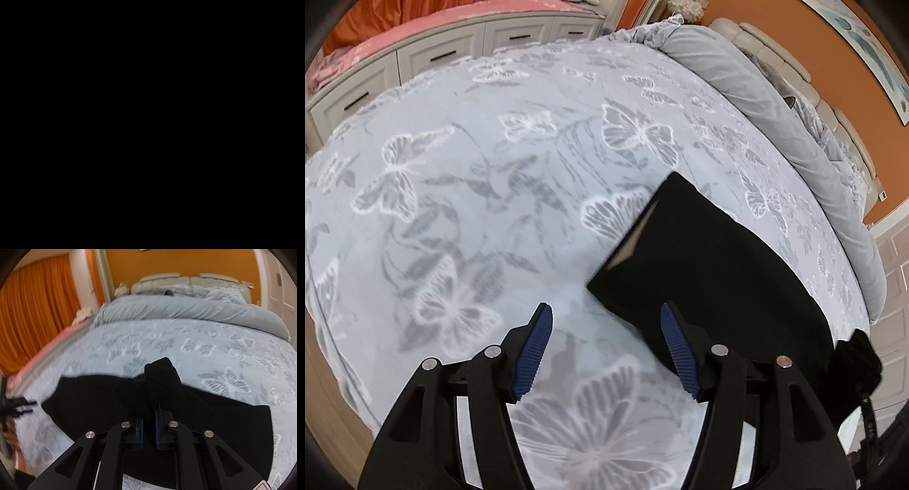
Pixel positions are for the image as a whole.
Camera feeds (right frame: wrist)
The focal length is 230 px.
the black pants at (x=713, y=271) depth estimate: 21.3cm
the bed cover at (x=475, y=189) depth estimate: 18.2cm
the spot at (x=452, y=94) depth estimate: 22.4cm
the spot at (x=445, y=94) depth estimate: 22.1cm
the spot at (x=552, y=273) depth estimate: 17.7cm
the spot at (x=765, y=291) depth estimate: 22.3cm
